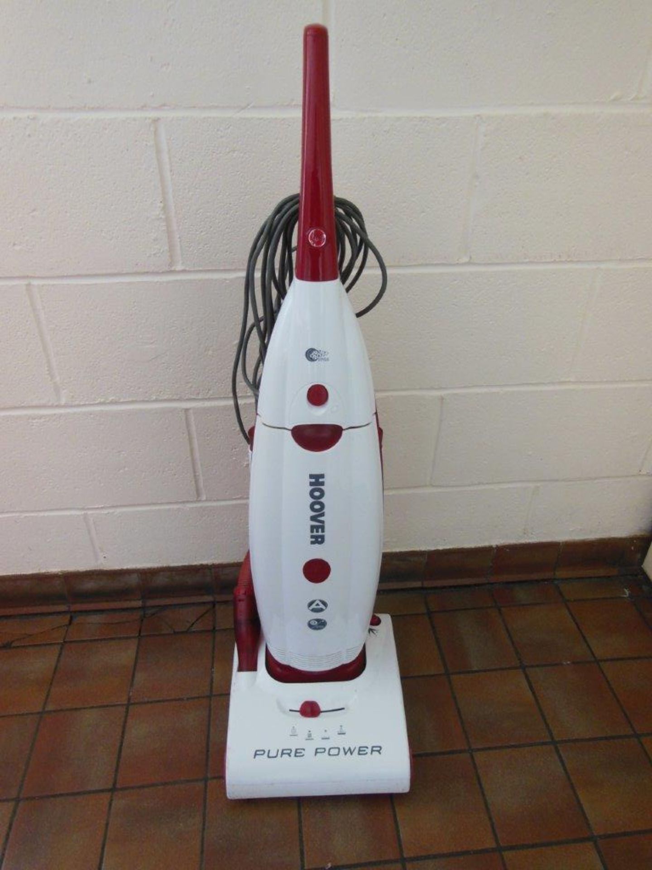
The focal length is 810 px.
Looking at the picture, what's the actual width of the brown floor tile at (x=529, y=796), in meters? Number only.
0.154
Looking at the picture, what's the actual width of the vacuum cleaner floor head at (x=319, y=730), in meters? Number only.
0.305
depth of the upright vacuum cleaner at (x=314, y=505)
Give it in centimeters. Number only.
122.9
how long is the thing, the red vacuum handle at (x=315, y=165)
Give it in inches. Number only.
13.3
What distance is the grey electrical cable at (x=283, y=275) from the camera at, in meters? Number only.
1.248
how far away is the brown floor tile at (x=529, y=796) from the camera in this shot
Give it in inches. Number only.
55.2
